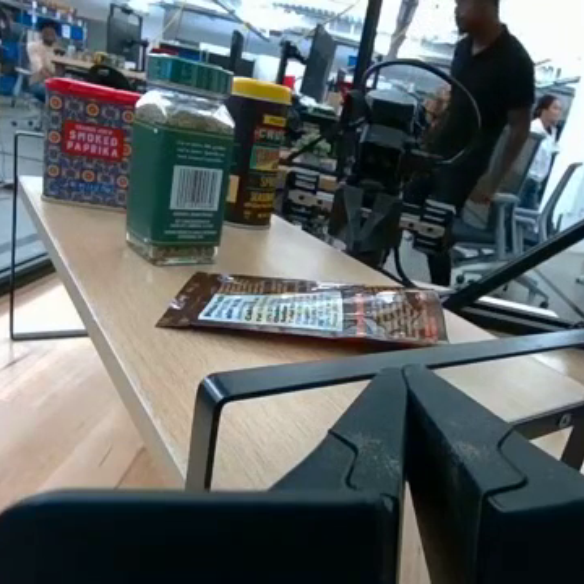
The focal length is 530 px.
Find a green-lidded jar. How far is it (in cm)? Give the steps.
Position in the image: (182, 120)
Edges: (171, 263), (190, 63)
Apparent size = √((190 − 171)² + (263 − 63)²) = 201 px
Real size ≈ 10.6 cm
Distance = focal length × real size ÷ apparent size = 530 × 10.6 ÷ 201 = 28.0 cm
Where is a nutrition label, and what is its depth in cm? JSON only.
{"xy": [270, 309], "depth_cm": 23.7}
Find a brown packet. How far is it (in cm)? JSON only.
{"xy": [223, 300], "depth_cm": 24.1}
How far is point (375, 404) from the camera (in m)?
0.084
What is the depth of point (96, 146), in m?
0.378
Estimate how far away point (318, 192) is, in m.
0.563
